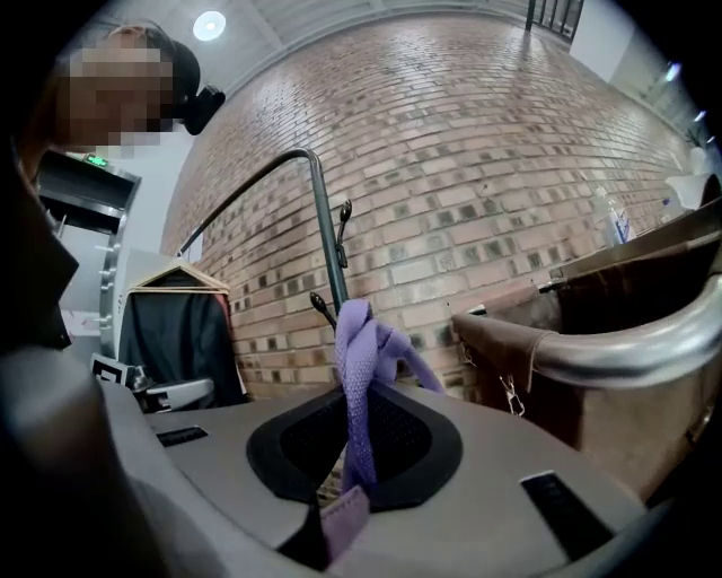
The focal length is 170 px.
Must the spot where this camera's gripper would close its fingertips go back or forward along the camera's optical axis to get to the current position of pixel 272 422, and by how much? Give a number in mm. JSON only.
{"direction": "back", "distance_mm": 55}

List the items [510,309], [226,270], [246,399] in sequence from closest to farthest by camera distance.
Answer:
[510,309] → [246,399] → [226,270]

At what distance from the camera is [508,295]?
1.196ft

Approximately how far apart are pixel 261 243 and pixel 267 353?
0.447m

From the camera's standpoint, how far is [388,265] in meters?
0.473

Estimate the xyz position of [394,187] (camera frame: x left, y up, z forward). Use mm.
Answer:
(-104, 322, 487)

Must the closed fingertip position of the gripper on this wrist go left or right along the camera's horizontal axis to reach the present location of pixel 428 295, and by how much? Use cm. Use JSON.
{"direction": "right", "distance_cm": 18.3}

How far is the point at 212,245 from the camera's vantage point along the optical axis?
0.788m

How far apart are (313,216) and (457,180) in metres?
0.492

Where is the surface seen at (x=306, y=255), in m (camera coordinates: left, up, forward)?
(0.188, 0.117, 0.562)

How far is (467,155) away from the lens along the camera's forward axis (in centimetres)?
42.2

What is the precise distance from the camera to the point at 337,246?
0.268 meters

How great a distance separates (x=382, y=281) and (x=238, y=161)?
125.2cm

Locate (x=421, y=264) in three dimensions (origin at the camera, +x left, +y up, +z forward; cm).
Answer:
(-16.2, 6.8, 44.4)

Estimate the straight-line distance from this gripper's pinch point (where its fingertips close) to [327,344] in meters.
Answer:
0.428

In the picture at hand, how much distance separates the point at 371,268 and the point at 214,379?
73.5 centimetres

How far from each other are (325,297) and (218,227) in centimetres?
85.7

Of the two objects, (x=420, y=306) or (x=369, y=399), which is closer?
(x=369, y=399)

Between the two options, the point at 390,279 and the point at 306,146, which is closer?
the point at 390,279

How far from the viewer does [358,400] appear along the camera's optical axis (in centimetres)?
8.8

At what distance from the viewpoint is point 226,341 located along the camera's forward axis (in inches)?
23.23

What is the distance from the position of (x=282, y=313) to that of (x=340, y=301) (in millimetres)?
411

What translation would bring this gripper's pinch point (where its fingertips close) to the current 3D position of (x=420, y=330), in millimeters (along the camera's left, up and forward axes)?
(-162, -53, 324)

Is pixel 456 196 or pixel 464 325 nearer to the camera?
pixel 464 325

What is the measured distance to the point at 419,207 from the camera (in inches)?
18.09

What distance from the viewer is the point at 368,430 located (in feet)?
0.288

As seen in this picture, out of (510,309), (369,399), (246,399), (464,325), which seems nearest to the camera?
(369,399)
